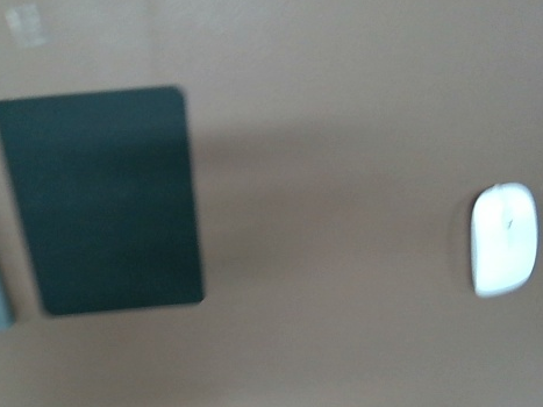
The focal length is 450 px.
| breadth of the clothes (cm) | Not in frame |
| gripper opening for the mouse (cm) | 6.8 |
